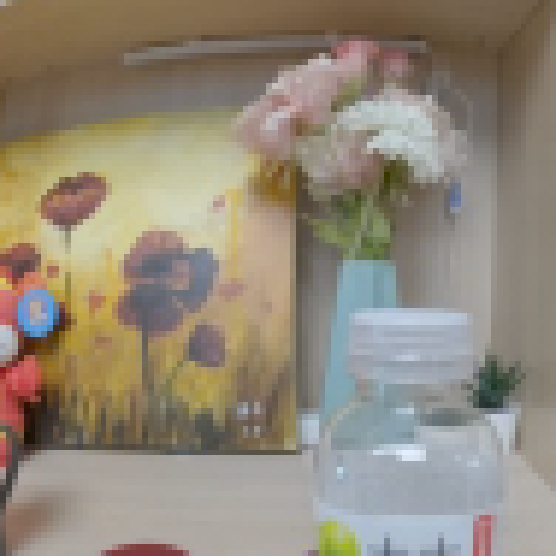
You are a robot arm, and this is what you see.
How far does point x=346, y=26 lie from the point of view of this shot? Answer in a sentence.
The distance from the camera to point x=346, y=26 is 59.1 cm.

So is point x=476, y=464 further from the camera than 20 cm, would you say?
No.

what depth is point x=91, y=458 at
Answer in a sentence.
The range from the camera to point x=91, y=458 is 54.8 cm.

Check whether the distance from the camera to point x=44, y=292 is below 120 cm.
Yes.

